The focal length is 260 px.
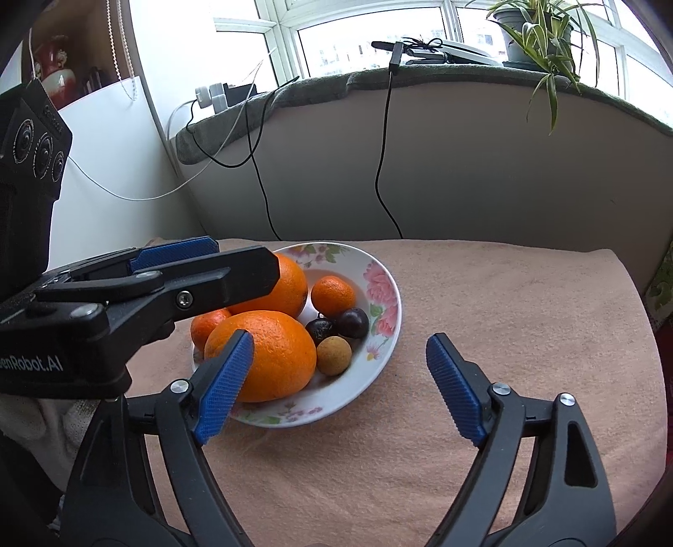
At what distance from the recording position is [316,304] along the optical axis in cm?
20.4

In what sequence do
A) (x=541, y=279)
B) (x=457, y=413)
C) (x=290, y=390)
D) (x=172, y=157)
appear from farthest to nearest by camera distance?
(x=172, y=157)
(x=541, y=279)
(x=290, y=390)
(x=457, y=413)

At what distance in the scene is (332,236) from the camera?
481mm

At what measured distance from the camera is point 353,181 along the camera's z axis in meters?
0.396

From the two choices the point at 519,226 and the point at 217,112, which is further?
the point at 217,112

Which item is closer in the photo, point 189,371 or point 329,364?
point 329,364

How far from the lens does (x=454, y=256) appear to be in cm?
24.6

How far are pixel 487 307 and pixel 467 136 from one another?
0.244m

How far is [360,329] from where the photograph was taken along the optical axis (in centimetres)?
18.2

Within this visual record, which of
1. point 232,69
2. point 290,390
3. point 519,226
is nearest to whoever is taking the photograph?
point 290,390

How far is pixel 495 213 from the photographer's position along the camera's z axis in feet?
1.151

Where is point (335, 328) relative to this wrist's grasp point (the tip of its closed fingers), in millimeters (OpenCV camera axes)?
(-3, 11, 62)

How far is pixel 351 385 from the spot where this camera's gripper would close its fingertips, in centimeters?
4.2

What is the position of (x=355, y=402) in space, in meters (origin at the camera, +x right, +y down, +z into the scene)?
(0.012, 0.095, 0.161)

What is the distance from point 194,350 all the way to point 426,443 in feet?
0.625

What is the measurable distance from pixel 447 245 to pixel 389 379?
159 millimetres

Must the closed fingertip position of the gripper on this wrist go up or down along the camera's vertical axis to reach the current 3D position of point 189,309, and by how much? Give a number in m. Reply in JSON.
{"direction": "up", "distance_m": 0.024}

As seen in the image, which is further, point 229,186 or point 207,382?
point 229,186

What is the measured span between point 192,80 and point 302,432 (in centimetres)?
79.3

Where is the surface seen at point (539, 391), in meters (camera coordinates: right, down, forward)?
(0.141, 0.088, 0.125)

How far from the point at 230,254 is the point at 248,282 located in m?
0.012

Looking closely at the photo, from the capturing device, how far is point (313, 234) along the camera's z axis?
0.493 metres

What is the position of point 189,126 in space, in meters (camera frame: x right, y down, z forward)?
(-0.316, -0.296, 0.427)

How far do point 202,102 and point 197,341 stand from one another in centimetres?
48.7

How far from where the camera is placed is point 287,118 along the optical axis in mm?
359

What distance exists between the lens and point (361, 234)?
45.8cm

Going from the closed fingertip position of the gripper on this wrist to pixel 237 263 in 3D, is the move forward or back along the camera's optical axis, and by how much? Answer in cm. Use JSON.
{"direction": "back", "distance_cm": 4.6}
